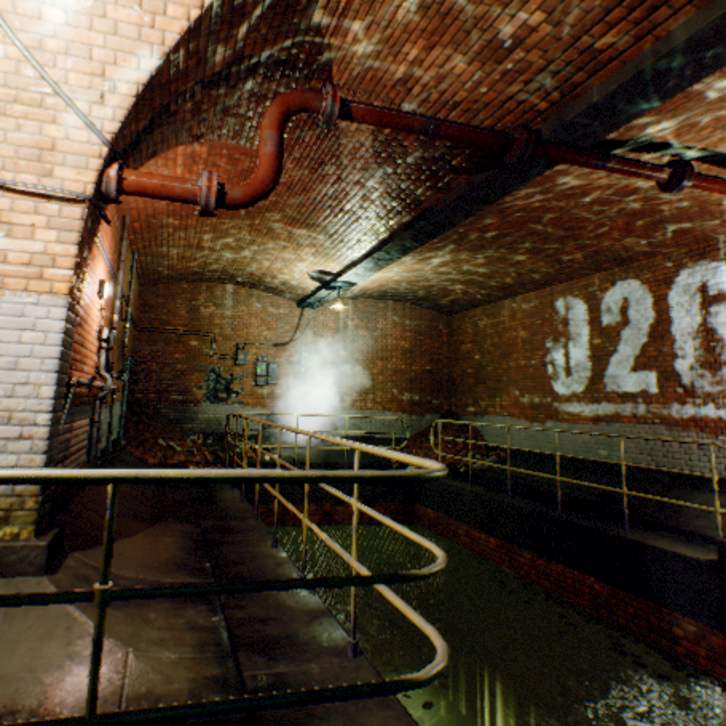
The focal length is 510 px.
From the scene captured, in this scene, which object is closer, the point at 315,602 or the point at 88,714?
the point at 88,714

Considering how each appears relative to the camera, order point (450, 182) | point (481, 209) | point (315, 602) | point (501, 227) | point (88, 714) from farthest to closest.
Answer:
point (501, 227)
point (481, 209)
point (450, 182)
point (315, 602)
point (88, 714)

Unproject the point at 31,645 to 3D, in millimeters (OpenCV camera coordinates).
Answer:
(-1857, 1558, 2850)

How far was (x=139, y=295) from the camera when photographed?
42.7 feet

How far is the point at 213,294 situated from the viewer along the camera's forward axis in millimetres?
13730

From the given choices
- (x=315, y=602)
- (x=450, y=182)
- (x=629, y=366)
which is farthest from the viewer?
(x=629, y=366)

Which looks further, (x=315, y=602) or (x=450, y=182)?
(x=450, y=182)

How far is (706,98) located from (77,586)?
267 inches

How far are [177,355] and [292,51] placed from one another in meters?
10.3

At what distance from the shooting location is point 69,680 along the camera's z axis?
2650 millimetres

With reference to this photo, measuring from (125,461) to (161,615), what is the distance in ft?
21.0

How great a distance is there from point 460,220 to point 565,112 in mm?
2717

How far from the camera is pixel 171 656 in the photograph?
118 inches

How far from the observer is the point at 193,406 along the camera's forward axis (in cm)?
1340

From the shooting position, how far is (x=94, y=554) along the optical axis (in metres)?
4.15

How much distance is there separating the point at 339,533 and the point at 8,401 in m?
9.90

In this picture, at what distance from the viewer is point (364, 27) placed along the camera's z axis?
163 inches

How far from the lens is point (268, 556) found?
544 centimetres

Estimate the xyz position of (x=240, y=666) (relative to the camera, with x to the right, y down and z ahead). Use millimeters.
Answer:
(-758, 1803, 3216)

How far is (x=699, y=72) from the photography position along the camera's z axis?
4.13 meters

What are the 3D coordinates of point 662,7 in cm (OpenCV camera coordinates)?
(215, -258, 366)

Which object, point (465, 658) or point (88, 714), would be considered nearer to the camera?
point (88, 714)

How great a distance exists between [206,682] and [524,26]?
5020 millimetres
